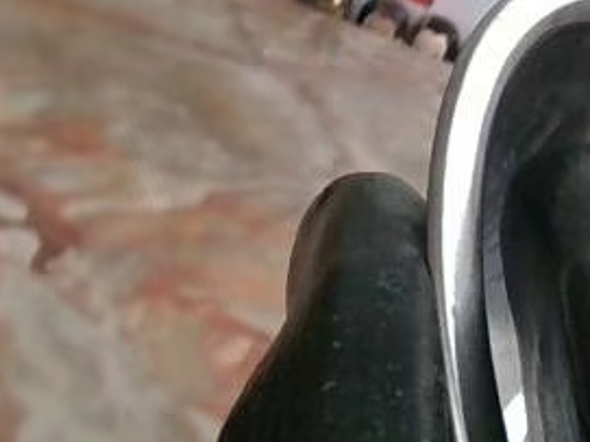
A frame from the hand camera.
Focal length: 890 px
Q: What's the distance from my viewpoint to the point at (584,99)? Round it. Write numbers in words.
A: Fourteen centimetres.
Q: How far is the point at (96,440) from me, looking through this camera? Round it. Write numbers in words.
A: Thirty-four centimetres.
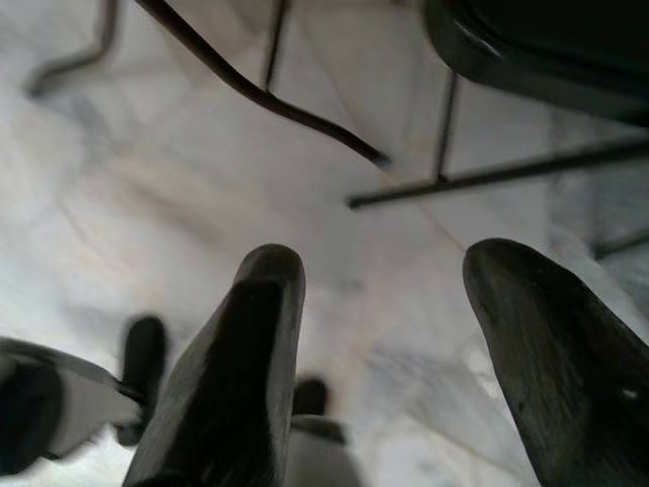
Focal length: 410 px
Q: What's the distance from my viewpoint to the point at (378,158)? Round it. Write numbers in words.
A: Sixty-nine centimetres.
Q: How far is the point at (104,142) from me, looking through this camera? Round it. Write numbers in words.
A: Seventy-one centimetres.
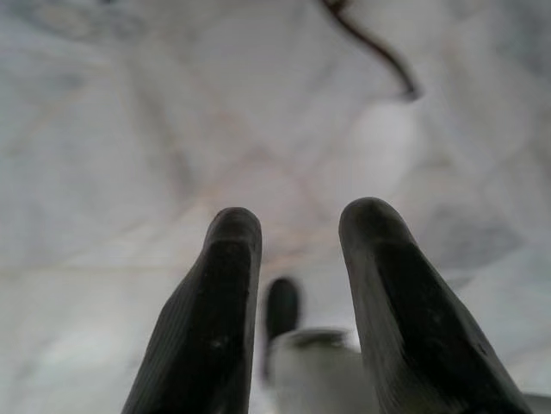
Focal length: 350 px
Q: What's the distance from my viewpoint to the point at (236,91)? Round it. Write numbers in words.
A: Seventy-two centimetres.
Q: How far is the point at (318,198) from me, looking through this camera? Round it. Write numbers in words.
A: Sixty-seven centimetres.
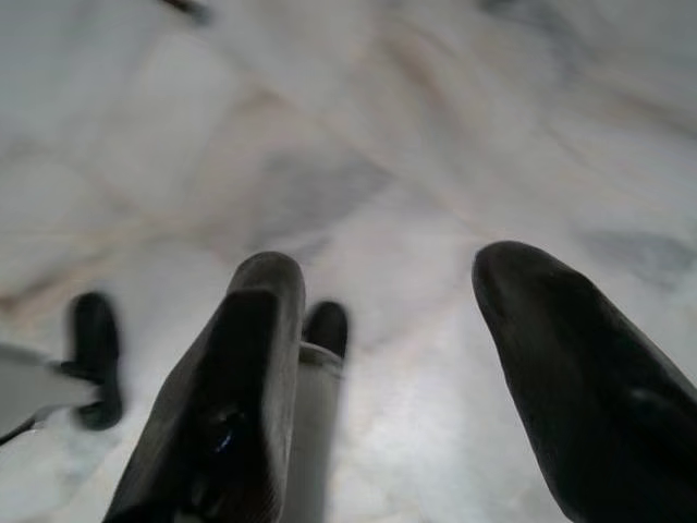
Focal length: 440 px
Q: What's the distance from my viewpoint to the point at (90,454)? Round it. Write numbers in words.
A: Sixty-four centimetres.
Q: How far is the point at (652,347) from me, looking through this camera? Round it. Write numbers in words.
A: Six centimetres.
